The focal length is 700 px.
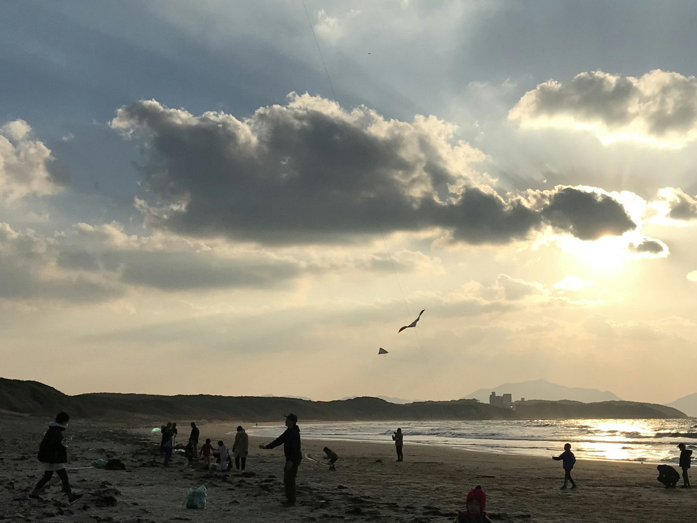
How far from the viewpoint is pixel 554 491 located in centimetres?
2090

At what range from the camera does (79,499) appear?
14107 millimetres

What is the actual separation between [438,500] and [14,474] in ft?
37.7

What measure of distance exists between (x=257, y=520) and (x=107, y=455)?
54.4 feet

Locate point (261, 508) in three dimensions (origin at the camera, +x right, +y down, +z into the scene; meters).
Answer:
(-1.93, 5.52, 15.11)

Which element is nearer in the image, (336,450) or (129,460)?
(129,460)

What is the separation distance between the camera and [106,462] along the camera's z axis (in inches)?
882

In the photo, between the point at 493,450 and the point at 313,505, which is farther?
the point at 493,450

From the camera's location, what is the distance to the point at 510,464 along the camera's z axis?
32538 mm

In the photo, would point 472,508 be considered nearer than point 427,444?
Yes

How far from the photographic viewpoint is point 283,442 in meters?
16.0

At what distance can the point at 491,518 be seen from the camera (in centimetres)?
1417

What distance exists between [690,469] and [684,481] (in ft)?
31.9

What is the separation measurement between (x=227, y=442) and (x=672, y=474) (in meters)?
38.0

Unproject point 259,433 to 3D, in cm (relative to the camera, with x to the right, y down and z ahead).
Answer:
(-971, 1916, 7578)

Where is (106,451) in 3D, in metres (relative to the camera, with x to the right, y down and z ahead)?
(-10.62, 8.49, 30.74)

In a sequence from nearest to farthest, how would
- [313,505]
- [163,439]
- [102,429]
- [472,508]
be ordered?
[472,508] < [313,505] < [163,439] < [102,429]

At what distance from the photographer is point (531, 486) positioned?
891 inches

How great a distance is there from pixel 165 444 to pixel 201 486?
9786mm

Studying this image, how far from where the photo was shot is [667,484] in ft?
71.6

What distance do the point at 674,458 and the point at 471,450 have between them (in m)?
12.6

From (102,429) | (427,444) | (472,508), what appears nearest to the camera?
(472,508)

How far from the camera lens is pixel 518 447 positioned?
50.3 meters
